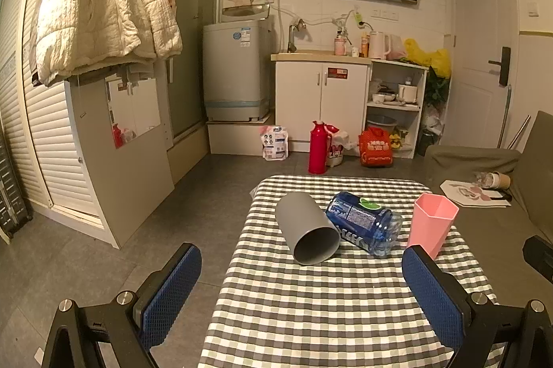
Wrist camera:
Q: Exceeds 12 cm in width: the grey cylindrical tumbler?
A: No.
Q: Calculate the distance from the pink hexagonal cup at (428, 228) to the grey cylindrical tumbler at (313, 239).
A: 17.1 cm.
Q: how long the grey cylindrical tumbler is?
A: 11.3 cm.
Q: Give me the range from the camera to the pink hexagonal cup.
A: 29.3 cm.
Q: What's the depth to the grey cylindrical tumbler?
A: 36.7 cm.
